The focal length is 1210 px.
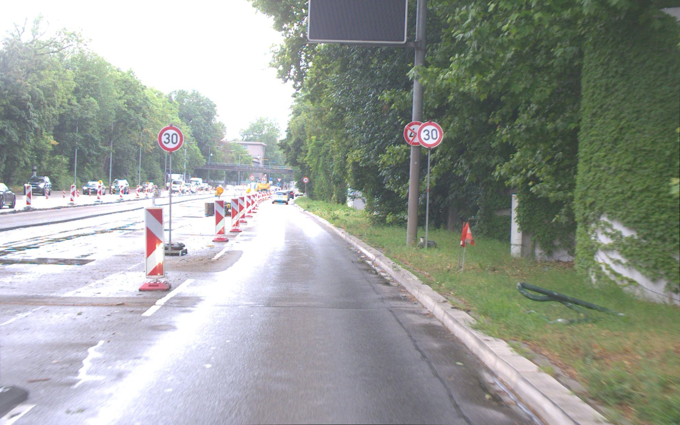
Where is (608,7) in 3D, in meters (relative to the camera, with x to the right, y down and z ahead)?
(3.80, -2.79, 17.00)

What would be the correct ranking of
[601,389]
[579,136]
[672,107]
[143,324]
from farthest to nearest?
[579,136]
[672,107]
[143,324]
[601,389]

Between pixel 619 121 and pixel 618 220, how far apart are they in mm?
1500

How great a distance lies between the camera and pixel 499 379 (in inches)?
400

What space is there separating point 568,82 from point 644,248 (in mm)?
8599

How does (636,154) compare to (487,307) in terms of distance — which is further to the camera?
(636,154)

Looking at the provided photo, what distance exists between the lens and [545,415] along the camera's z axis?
8284 mm

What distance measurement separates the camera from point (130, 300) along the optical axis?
16177mm

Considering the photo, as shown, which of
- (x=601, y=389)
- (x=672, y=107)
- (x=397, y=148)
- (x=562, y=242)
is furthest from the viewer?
(x=397, y=148)

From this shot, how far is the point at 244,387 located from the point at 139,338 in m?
3.29

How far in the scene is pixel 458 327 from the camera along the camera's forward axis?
43.7ft

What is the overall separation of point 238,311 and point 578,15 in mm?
7233

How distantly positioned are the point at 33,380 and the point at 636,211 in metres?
11.2

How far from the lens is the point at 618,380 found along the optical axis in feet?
27.0

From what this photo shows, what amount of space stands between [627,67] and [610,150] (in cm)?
130

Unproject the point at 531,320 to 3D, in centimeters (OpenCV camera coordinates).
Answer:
(196, 113, 1229)

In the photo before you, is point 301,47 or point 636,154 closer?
point 636,154

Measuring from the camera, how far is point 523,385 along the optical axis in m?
9.33

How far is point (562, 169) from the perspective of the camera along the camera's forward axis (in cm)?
2287

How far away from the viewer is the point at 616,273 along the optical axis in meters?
18.5

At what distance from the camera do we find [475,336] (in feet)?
40.1

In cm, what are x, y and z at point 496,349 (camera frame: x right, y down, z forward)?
(143, 125, 1089)

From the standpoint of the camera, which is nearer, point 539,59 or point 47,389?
point 47,389
